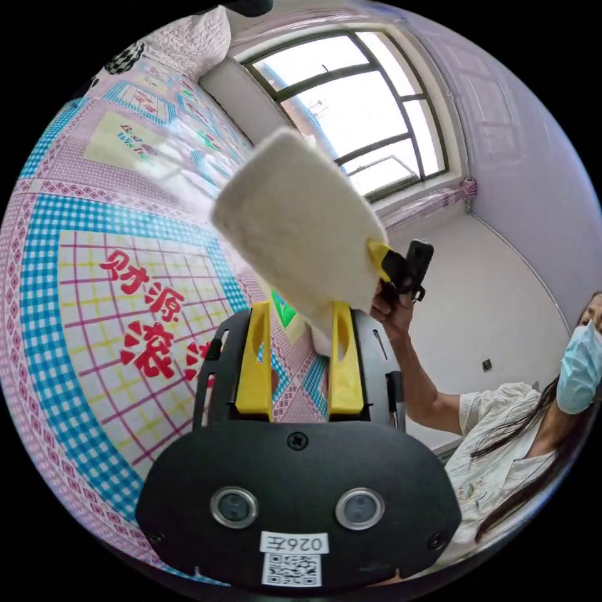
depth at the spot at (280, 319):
34 centimetres
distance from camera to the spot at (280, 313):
34 centimetres
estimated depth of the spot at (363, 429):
5 centimetres
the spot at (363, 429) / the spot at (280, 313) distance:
30 centimetres
